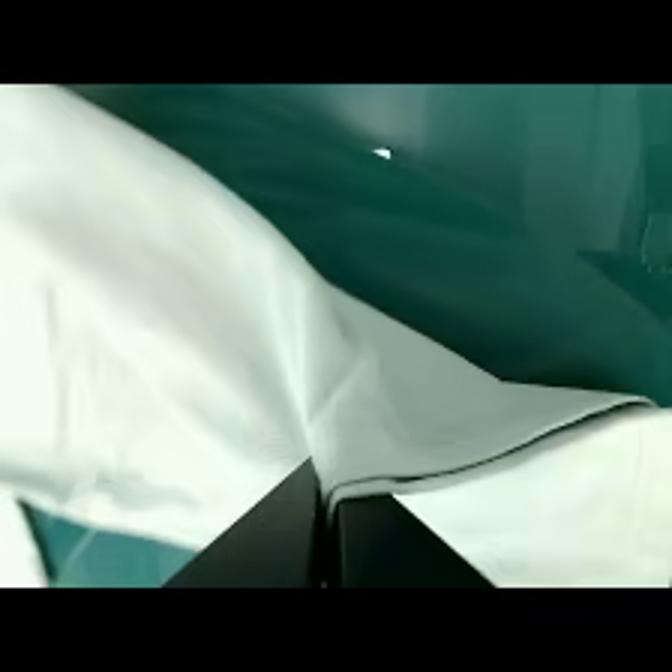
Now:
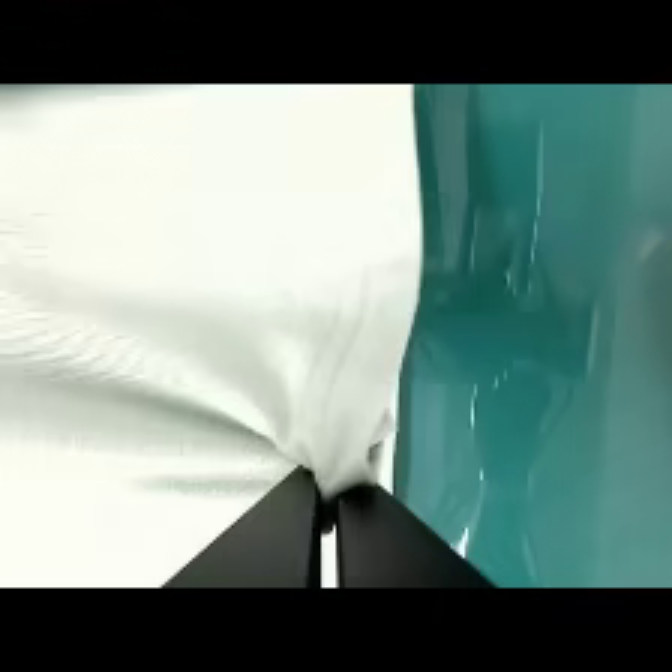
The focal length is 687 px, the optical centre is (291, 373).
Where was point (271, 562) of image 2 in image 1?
on the gripper
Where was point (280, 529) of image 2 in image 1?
on the gripper
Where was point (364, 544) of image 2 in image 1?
on the gripper
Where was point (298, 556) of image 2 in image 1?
on the gripper
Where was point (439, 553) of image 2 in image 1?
on the gripper
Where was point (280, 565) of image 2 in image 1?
on the gripper
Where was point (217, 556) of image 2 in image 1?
on the gripper
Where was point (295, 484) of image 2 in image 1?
on the gripper
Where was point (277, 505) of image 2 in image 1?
on the gripper
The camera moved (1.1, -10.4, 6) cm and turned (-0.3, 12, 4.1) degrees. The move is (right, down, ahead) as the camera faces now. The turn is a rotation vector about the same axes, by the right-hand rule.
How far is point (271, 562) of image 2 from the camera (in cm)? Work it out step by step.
In image 1: it moves with the camera, so can't triangulate
Estimated depth ≈ 11.1 cm
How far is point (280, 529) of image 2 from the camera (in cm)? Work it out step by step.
In image 1: it moves with the camera, so can't triangulate
Estimated depth ≈ 12.3 cm
